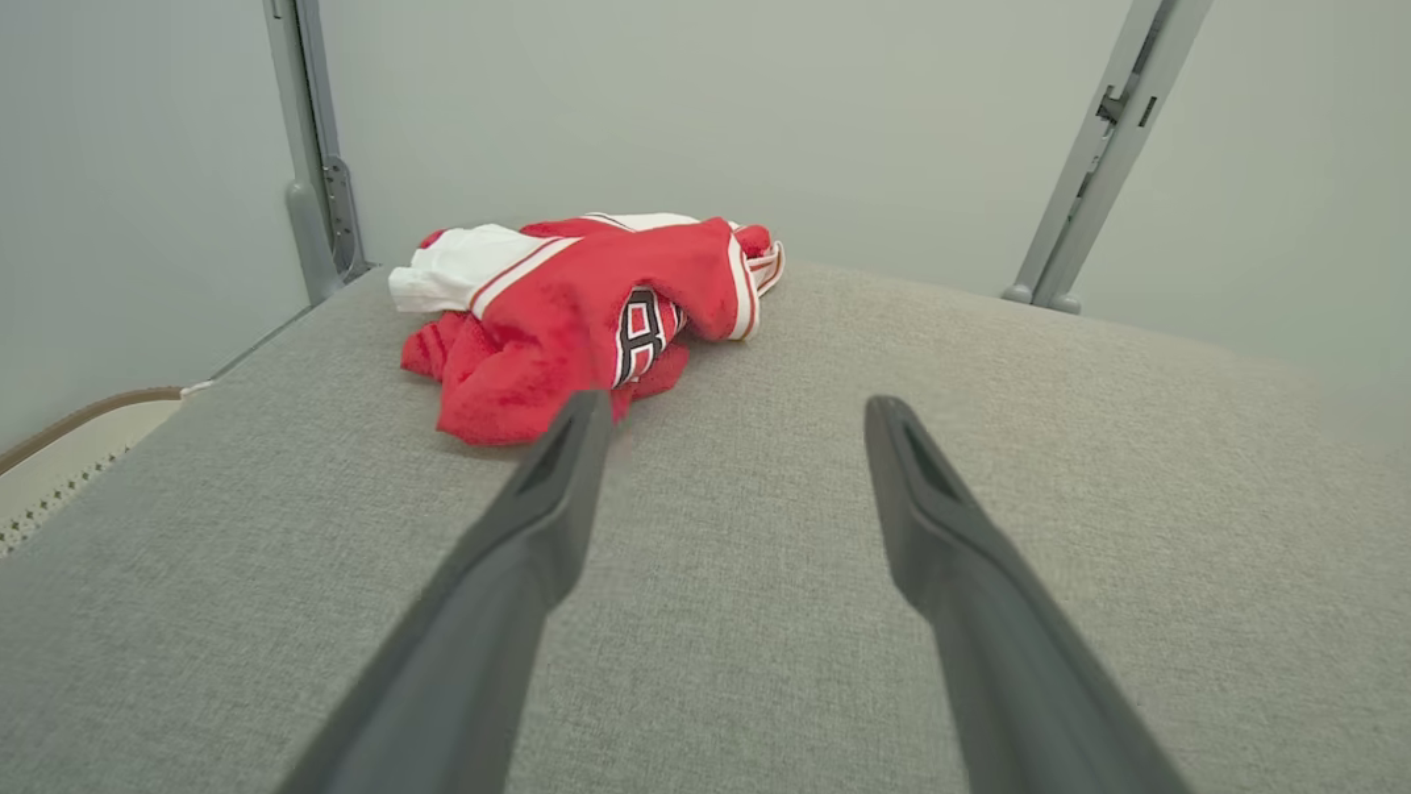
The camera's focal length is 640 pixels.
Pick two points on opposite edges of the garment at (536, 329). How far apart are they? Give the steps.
Physical size: about 18.5 cm
Endpoints: (404, 344), (757, 306)
Apparent size = sqrt((757 - 404)^2 + (344 - 306)^2) = 355 px
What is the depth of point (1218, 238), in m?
0.798
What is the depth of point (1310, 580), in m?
0.284
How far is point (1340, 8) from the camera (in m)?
0.652
